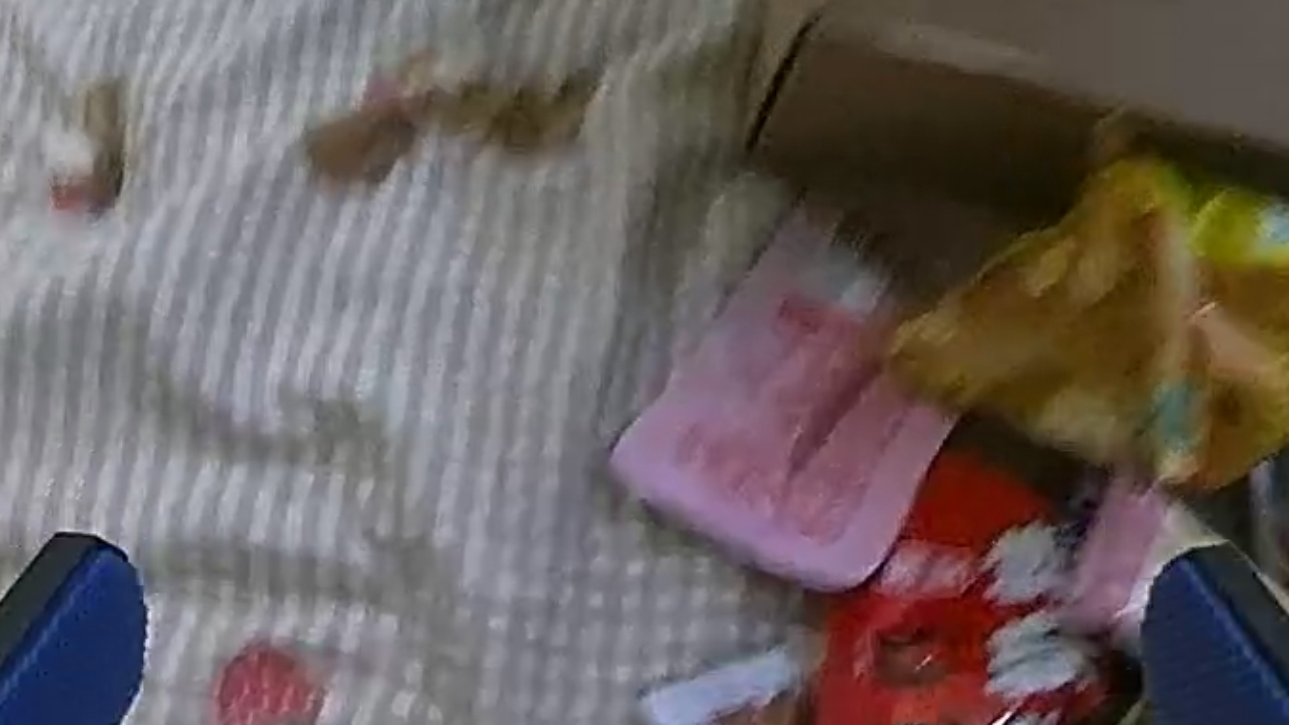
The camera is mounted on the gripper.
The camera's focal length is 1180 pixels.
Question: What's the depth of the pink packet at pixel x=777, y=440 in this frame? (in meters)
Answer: ~0.243 m

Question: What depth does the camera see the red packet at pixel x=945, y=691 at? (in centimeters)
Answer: ~19.1 cm

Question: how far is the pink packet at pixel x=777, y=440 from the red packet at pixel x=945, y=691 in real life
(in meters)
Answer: ~0.068 m

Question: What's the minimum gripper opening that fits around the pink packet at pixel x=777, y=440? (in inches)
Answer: ~2.3 in

